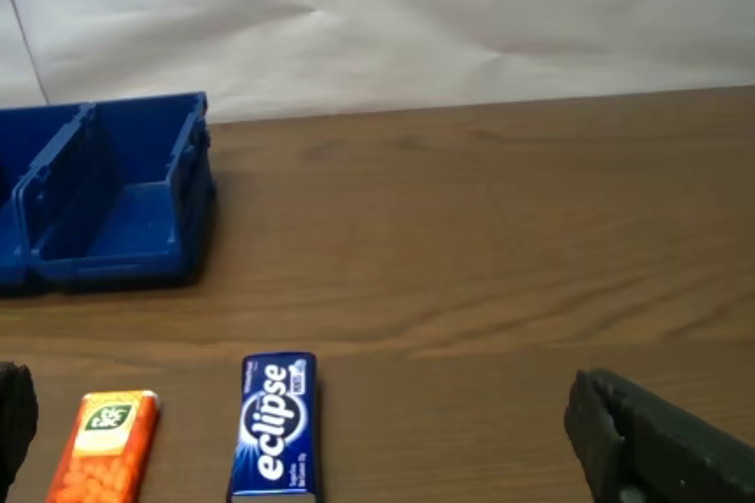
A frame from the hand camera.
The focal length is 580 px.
Would the orange box at pixel column 97, row 477 be in the half of this photo touching the neighbouring image if the neighbour went on the right? Answer: no
Is the orange box at pixel column 97, row 477 closer to the image's left edge than to its right edge? Answer: yes
